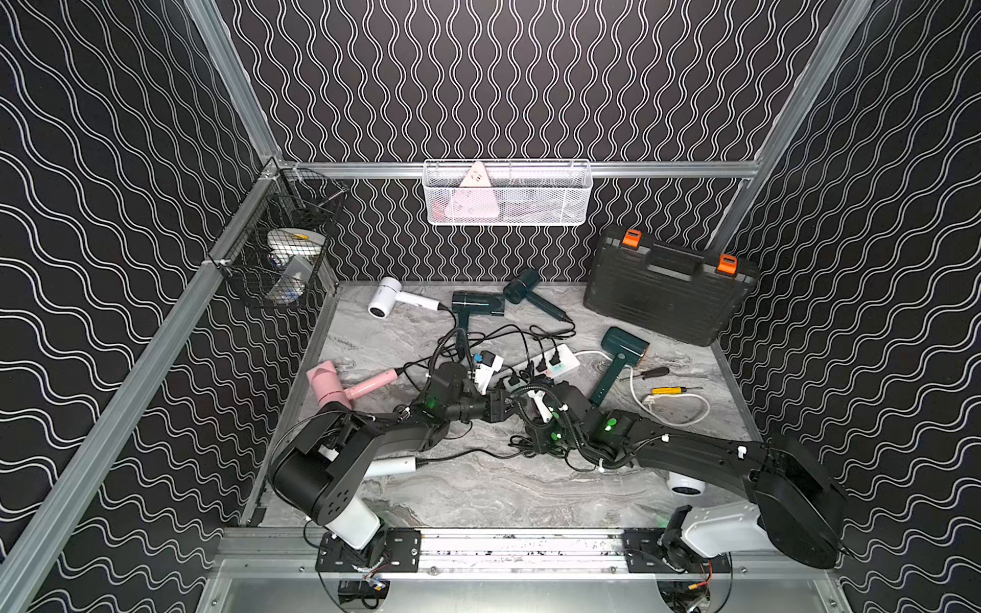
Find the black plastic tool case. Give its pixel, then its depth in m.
(692, 296), 0.947 m
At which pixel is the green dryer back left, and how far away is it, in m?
(465, 303), 1.103 m
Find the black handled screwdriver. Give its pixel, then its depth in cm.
(662, 370), 102.1 cm
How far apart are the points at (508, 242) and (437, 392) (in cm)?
60.7
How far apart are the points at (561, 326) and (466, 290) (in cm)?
32.0
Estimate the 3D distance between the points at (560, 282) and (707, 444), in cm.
80.5
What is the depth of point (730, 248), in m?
1.092
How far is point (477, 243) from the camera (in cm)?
116.4
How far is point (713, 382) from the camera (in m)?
1.010
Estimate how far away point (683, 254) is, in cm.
91.8
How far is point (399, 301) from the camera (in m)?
1.158
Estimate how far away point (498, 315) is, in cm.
113.6
